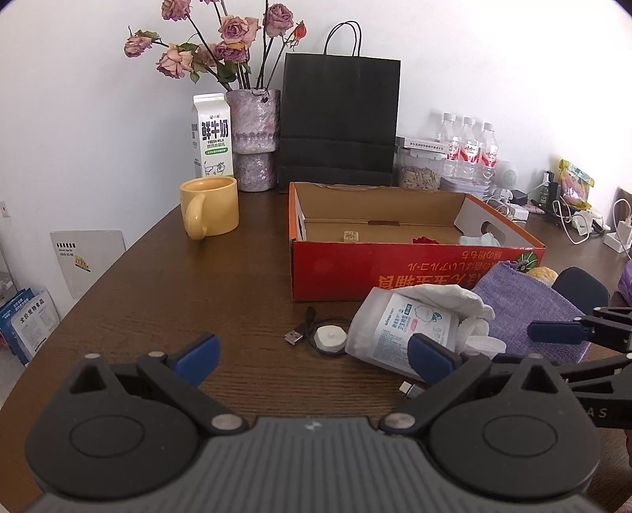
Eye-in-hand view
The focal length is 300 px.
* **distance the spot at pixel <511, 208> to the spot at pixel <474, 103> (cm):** 30.4
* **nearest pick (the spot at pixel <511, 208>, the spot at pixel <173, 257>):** spot at pixel <173, 257>
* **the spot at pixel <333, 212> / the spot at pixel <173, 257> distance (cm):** 26.9
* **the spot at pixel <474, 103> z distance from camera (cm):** 62.8
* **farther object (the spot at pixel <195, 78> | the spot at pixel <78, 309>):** spot at pixel <195, 78>
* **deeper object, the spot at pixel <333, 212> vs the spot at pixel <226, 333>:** spot at pixel <333, 212>
